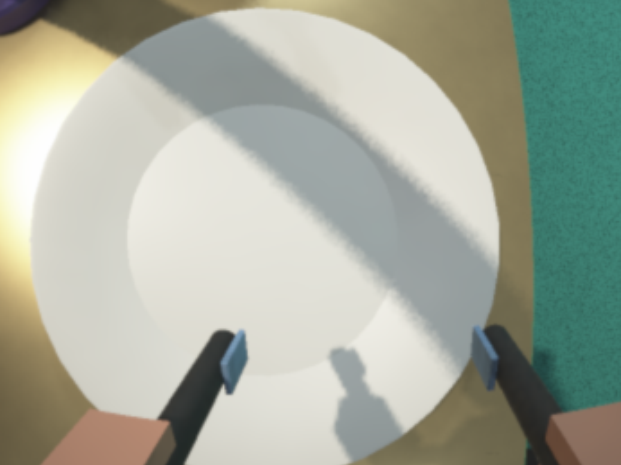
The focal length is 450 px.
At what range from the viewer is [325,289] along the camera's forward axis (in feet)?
0.772

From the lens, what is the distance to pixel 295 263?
0.235 m

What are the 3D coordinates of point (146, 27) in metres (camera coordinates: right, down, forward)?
(-0.103, -0.122, 0.244)

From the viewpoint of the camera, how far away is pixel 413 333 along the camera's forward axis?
23.0 centimetres

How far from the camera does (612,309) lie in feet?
1.892

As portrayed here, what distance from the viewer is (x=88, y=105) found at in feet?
0.722

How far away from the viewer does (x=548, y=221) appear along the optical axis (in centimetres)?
77.2

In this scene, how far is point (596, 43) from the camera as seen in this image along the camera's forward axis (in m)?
0.590

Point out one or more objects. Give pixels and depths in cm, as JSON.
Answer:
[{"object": "plate", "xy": [266, 236], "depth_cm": 23.5}]

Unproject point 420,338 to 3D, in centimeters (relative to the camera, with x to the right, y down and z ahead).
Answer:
(5.7, 5.6, 22.8)

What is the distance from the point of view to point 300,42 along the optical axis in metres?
0.235
